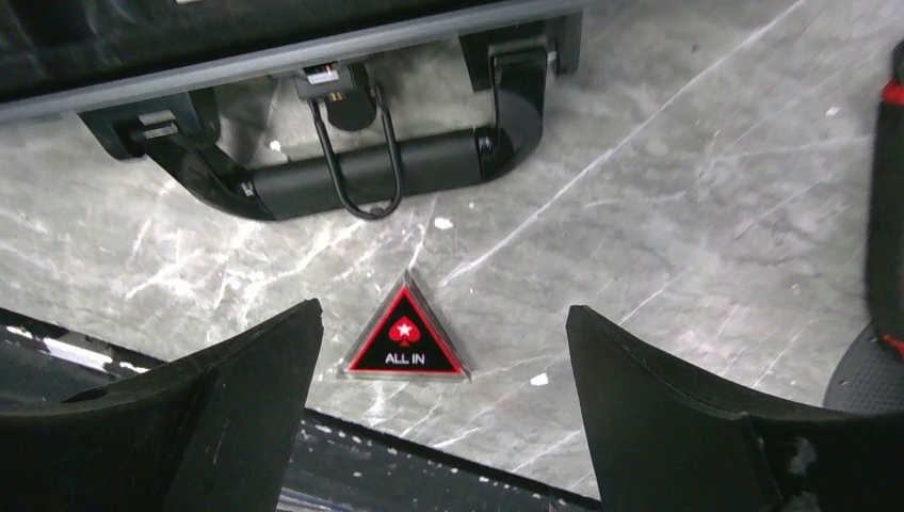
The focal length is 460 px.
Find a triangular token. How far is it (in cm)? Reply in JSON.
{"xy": [403, 349], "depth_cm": 23.4}
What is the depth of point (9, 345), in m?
0.234
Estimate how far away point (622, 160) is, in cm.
20.1
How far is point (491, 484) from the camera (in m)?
0.291
